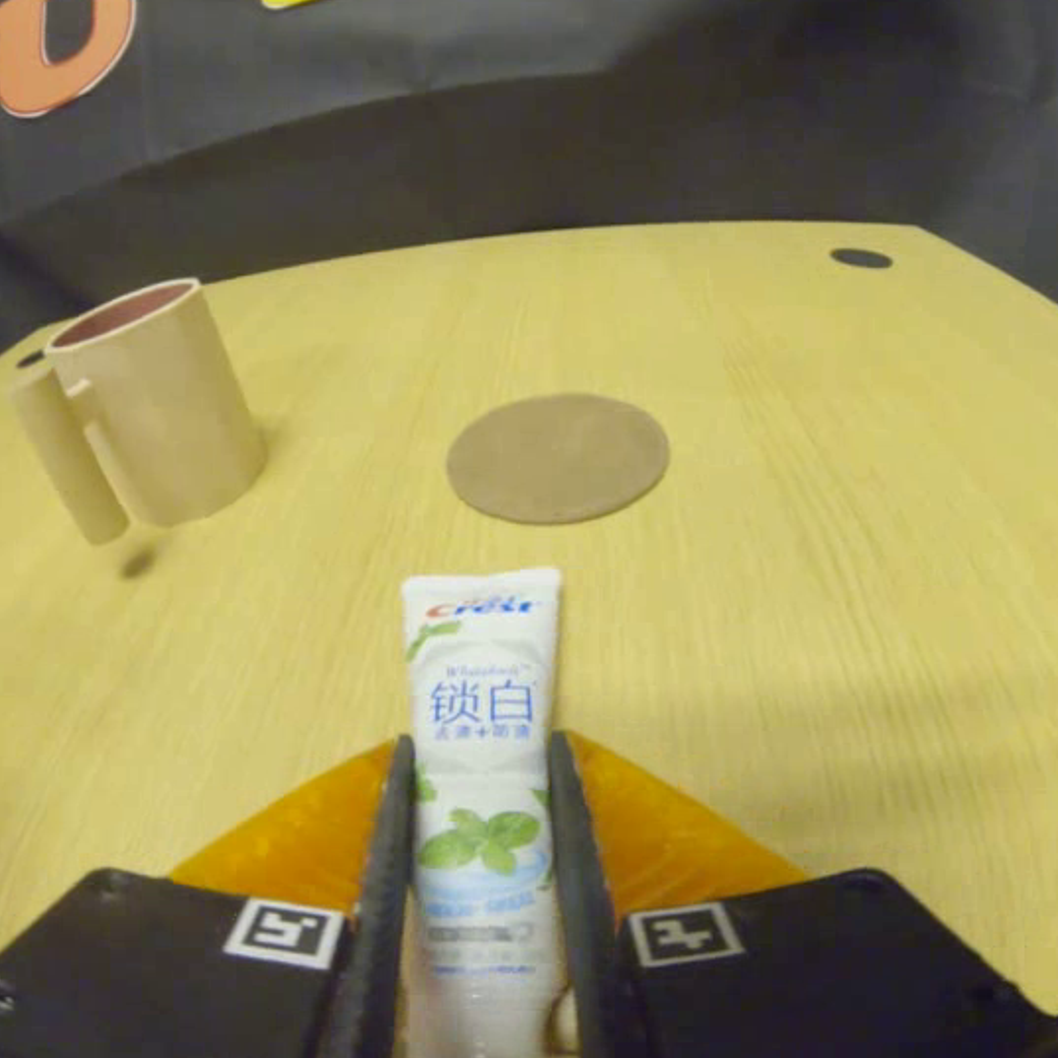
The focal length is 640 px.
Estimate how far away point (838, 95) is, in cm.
42.1
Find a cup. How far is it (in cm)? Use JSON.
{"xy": [142, 432], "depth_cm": 22.7}
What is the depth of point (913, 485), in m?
0.213
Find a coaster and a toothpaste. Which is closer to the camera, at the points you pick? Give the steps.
Coaster: at (554, 462), depth ≈ 26.2 cm
Toothpaste: at (475, 869), depth ≈ 10.6 cm
Depths: 10.6 < 26.2
Answer: toothpaste
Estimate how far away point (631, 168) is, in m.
0.533
